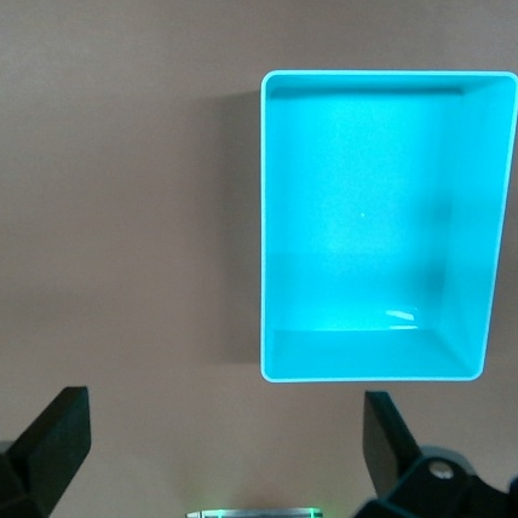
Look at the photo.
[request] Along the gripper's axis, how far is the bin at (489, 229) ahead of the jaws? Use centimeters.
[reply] roughly 28.1 cm
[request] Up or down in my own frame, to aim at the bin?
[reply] up
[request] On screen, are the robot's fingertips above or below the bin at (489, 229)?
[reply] below
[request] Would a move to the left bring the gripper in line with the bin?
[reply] no
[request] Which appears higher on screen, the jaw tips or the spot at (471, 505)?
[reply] the jaw tips
